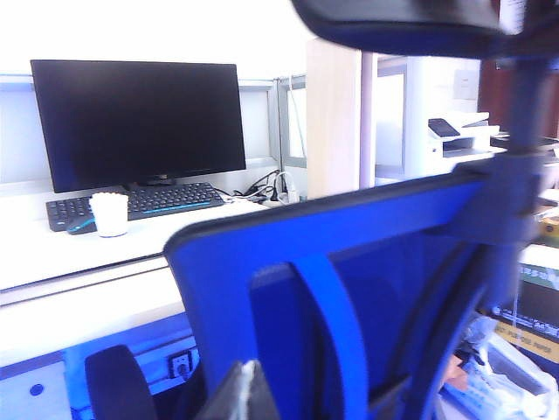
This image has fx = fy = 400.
I'm curious, which is larger in real life, the small white cup at <109, 206> or the black monitor at <123, 122>? Return JSON. -> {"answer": "black monitor"}
Image-space vertical direction needed to move the black monitor at <123, 122> onto the keyboard at <152, 201>: up or down? Return JSON. -> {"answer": "down"}
Determine whether the black monitor at <123, 122> is down or up from the small white cup at <109, 206> in the image. Return JSON. -> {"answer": "up"}
left or right: which way should the black monitor at <123, 122> move to be centred horizontally in the shot? Return JSON. -> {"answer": "right"}
